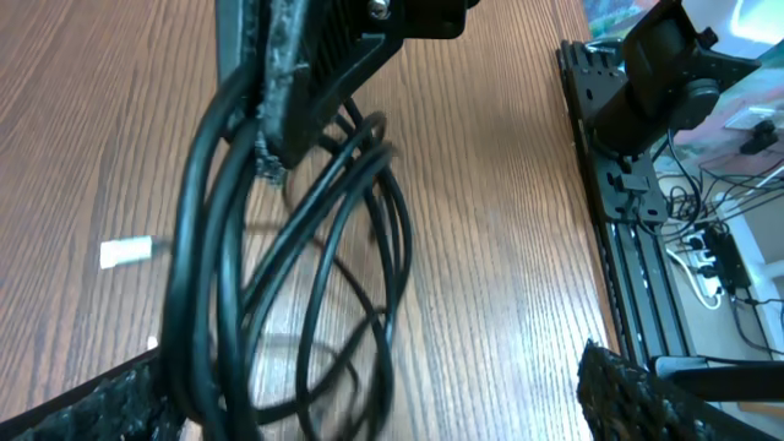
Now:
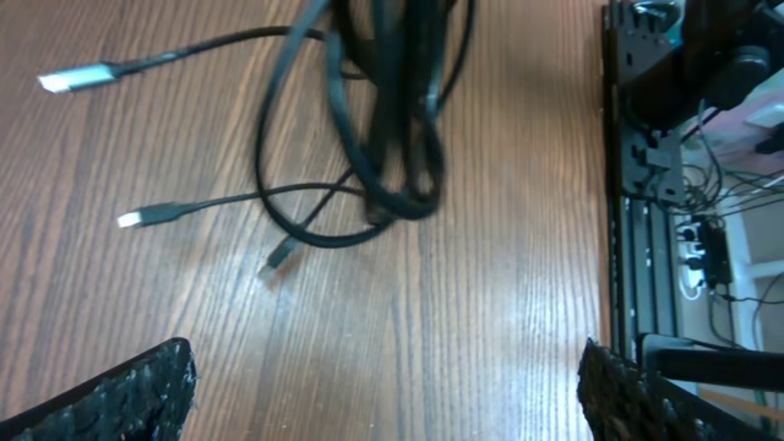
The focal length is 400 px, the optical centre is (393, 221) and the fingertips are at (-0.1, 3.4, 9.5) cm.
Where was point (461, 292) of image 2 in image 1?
[465, 340]
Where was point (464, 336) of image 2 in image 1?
[476, 385]
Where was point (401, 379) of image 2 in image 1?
[418, 437]
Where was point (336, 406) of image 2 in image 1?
out of view
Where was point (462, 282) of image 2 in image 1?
[465, 330]
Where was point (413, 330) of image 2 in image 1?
[423, 385]
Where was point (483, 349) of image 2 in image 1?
[496, 396]
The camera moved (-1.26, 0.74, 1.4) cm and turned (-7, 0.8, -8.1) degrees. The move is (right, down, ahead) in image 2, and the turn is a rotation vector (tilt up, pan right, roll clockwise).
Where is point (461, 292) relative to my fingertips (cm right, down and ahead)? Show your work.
Same point in image 1: (465, 340)
Lens distortion: small
Corrected for the turn = (465, 340) rotated by (7, -0.8, 8.1) degrees = (444, 297)
Disparity in x = 444 - 461 = -17 px
Pixels from centre = 444 - 393 = 51 px
Depth = (focal length · move right - pixels from centre · move ahead) / disparity = (400 · (-1.26) - 51 · 1.4) / (-17) = (-504 - 71.4) / (-17) = -575.4 / (-17) = 33.8 cm
Right of the camera = (x - centre x) · depth / focal length = (461 - 393) · 33.8 / 400 = 5.7 cm
Down from the camera = (y - centre y) · depth / focal length = (292 - 221) · 33.8 / 400 = 6.0 cm
From the fingertips = (right, down, depth) - fingertips = (5.7, 6.0, 33.8) - (-0.1, 3.4, 9.5) = (5.8, 2.6, 24.3) cm
Between the fingers? no
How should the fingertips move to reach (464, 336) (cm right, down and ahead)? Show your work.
Same point in image 1: (476, 385)
Lens distortion: small
Corrected for the turn = (476, 385) rotated by (7, -0.8, 8.1) degrees = (447, 339)
Disparity in x = 447 - 464 = -17 px
Pixels from centre = 447 - 393 = 54 px
Depth = (focal length · move right - pixels from centre · move ahead) / disparity = (400 · (-1.26) - 54 · 1.4) / (-17) = (-504 - 75.6) / (-17) = -579.6 / (-17) = 34.1 cm
Right of the camera = (x - centre x) · depth / focal length = (464 - 393) · 34.1 / 400 = 6.1 cm
Down from the camera = (y - centre y) · depth / focal length = (336 - 221) · 34.1 / 400 = 9.8 cm
From the fingertips = (right, down, depth) - fingertips = (6.1, 9.8, 34.1) - (-0.1, 3.4, 9.5) = (6.2, 6.4, 24.6) cm
Between the fingers? no
